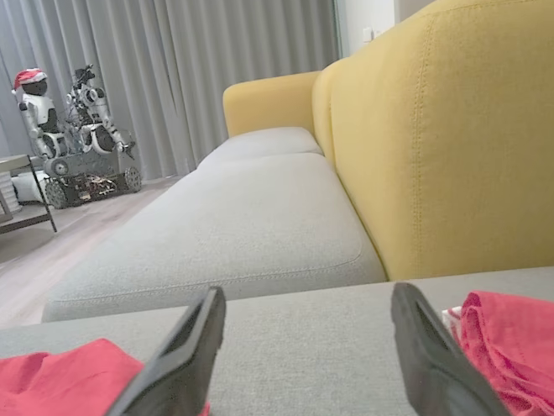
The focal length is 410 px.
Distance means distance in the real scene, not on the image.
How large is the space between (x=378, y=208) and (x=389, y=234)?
0.058 meters

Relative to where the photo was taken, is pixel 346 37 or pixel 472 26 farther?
pixel 346 37

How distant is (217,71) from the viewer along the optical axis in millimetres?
3731

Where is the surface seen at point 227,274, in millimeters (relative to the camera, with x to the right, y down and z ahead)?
(-75, 102, 632)

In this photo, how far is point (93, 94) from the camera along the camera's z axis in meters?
3.375

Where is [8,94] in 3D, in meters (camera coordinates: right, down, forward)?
(-2.248, -0.939, 3.726)

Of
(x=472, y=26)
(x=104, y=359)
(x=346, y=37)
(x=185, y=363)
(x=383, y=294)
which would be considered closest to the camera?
(x=185, y=363)

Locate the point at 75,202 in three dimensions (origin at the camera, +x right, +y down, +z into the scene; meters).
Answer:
(-1.510, -0.035, 3.223)

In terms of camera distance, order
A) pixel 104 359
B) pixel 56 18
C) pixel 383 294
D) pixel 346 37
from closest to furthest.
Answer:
pixel 104 359
pixel 383 294
pixel 346 37
pixel 56 18

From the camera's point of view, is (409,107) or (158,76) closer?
(409,107)

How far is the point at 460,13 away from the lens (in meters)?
0.501

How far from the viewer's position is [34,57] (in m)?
3.698

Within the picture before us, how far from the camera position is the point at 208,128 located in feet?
12.610

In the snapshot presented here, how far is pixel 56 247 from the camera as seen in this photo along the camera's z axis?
219.5 cm

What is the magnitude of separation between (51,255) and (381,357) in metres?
2.115

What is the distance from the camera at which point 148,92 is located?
3.771 meters

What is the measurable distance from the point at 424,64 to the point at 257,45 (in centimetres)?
338.8

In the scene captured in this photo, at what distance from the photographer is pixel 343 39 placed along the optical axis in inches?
128.60

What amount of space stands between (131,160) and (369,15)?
2.180 meters

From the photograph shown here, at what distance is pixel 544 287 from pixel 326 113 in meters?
1.426

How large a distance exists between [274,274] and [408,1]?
1.384m

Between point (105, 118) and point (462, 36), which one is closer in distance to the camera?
point (462, 36)

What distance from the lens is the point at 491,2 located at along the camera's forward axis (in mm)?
494
